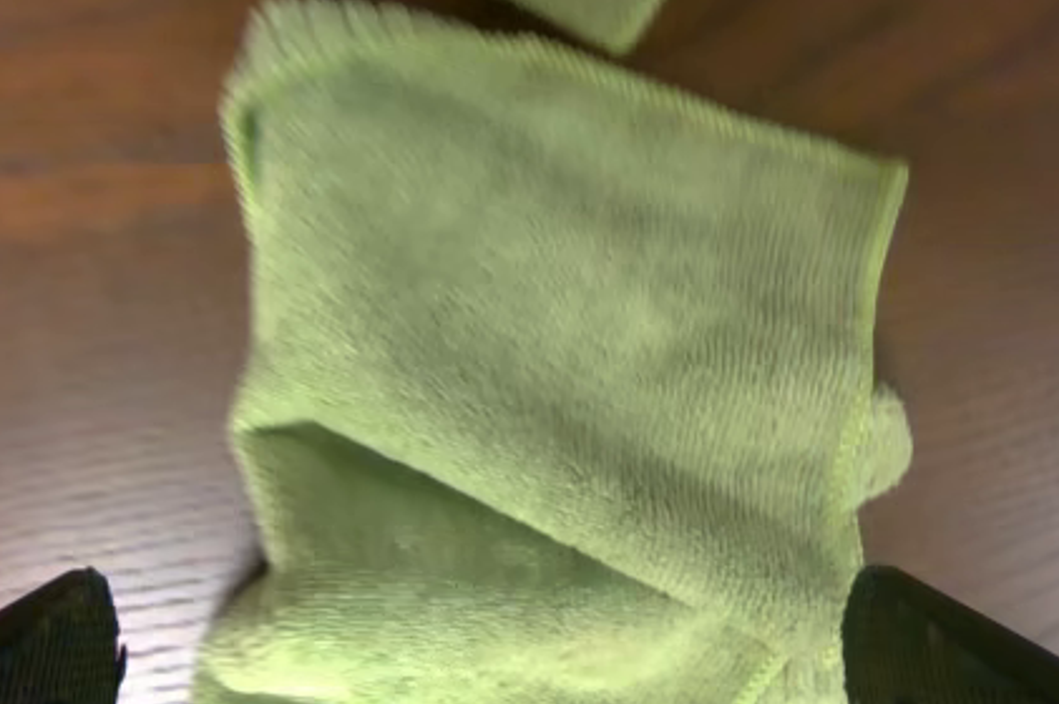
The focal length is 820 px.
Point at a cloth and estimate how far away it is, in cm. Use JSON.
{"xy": [567, 426], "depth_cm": 17.9}
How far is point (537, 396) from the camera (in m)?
0.178
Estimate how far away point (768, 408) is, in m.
0.182
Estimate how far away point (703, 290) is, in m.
0.187
